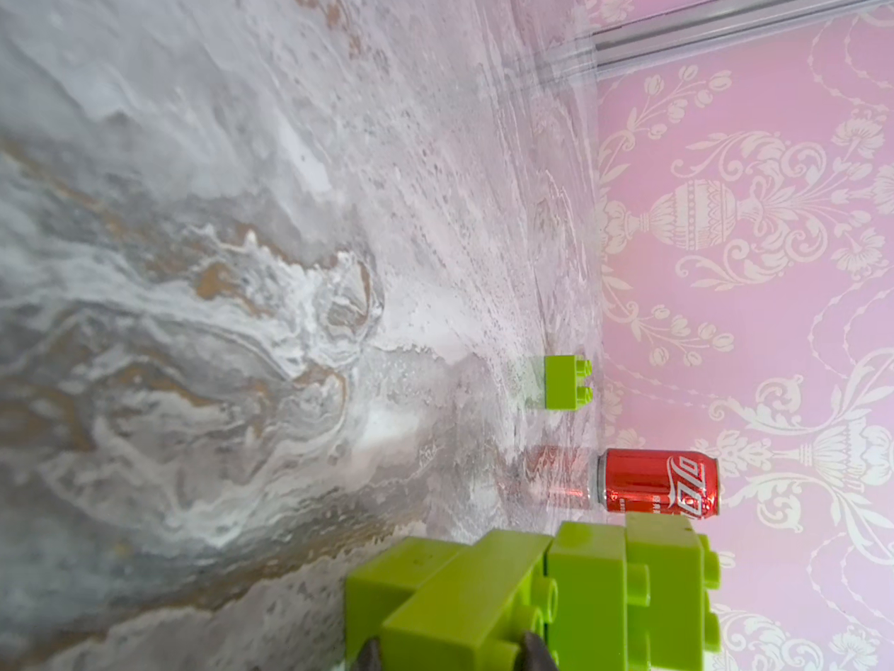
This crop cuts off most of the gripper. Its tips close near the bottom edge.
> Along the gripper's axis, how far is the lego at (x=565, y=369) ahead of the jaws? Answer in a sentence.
Looking down the gripper's axis, the fingertips are behind the lego at (x=565, y=369) by 8.1 in.
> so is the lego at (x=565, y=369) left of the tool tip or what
no
